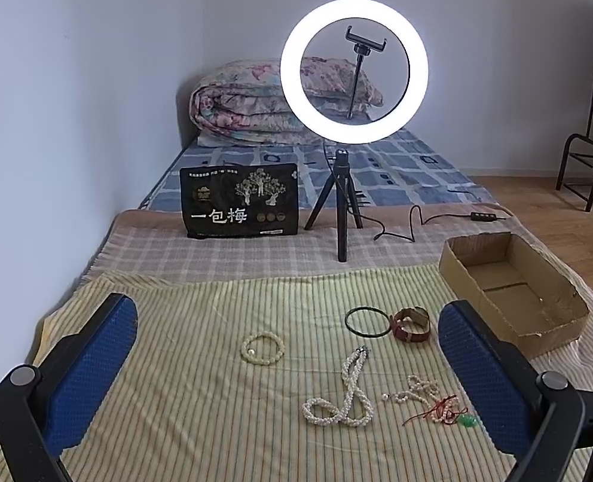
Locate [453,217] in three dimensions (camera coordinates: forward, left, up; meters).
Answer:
(0.824, -0.375, 0.049)

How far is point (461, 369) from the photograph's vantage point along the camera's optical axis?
0.313 feet

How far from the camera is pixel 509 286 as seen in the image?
576 millimetres

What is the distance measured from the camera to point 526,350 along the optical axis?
414 millimetres

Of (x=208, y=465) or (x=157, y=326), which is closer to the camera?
(x=208, y=465)

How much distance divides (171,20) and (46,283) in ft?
3.254

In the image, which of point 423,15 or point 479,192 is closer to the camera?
point 479,192

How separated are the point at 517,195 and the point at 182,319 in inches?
74.21

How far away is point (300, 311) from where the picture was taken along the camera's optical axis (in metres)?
0.550

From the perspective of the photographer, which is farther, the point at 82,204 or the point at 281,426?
the point at 82,204

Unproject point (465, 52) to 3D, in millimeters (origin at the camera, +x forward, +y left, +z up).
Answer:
(1641, -924, 977)

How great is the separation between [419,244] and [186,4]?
4.156 feet

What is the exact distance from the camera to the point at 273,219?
73.4 cm

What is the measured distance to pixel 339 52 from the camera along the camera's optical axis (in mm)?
1626

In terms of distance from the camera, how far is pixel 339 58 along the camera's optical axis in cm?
166.8

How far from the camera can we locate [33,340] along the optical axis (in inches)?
16.88

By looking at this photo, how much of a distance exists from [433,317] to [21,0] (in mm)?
771
